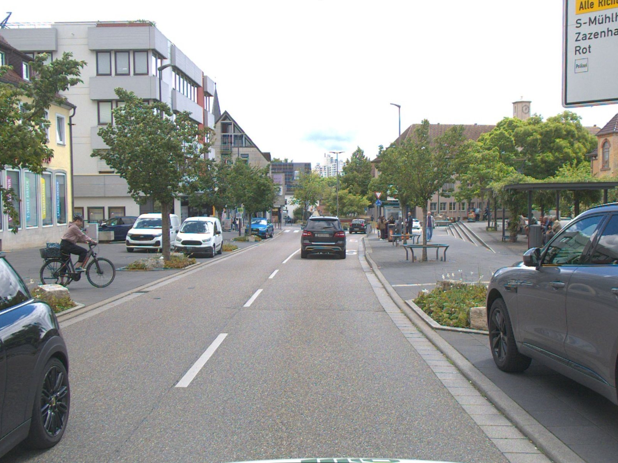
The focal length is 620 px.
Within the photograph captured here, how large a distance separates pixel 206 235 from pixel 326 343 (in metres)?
19.8

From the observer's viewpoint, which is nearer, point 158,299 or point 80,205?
point 158,299

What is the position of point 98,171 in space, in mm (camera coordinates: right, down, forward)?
(-16439, -4442, 48854)

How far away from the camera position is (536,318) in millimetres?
5625

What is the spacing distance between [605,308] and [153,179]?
729 inches

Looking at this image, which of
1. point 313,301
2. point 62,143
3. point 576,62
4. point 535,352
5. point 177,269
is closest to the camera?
point 535,352

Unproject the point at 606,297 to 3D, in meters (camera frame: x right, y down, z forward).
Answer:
(2.11, 0.45, 4.39)

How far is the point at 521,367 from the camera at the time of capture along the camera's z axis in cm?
643

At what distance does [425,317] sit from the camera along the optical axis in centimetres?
1021

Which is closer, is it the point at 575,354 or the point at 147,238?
the point at 575,354

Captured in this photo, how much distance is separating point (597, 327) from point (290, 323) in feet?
18.9

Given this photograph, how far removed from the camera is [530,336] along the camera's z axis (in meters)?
5.94

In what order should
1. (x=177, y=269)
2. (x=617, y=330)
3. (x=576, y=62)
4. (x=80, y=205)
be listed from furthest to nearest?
(x=80, y=205) → (x=177, y=269) → (x=576, y=62) → (x=617, y=330)

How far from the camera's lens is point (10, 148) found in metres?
10.3

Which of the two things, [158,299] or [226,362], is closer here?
[226,362]

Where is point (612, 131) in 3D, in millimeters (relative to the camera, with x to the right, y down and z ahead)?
(32564, -10236, 66302)

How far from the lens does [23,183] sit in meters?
30.8

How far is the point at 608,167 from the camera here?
222 feet

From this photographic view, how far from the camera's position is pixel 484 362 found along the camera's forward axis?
6.88 metres

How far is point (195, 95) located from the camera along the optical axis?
62.6 m

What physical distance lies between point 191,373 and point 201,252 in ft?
68.0

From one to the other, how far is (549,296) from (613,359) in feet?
3.93

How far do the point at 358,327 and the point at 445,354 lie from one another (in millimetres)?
2056
